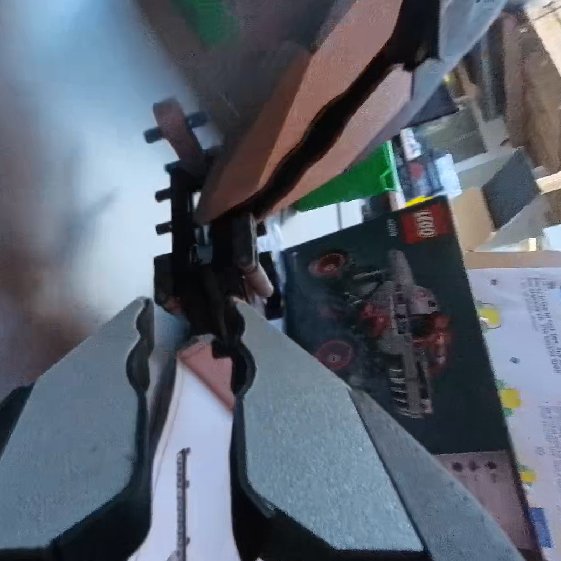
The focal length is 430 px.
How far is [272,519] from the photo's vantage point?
0.212ft

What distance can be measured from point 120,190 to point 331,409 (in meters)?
0.176

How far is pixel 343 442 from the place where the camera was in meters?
0.082

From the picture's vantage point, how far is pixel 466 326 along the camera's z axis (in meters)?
0.334

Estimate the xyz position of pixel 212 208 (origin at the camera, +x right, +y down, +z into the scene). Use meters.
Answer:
(-0.027, -0.026, 0.165)

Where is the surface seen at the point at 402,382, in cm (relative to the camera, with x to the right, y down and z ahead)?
(8.4, 7.6, 32.9)

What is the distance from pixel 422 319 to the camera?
34.7 centimetres

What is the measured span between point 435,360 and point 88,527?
30.4 centimetres

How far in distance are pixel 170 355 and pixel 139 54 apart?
0.629ft

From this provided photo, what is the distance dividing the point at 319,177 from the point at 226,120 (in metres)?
0.215

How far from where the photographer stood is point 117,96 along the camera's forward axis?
0.799ft

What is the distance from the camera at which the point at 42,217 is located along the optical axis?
0.166 meters

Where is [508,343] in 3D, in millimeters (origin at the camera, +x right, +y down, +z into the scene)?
(217, 68, 479)

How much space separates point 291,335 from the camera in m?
0.385

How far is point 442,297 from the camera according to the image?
0.350m

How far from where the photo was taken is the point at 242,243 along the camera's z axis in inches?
6.55
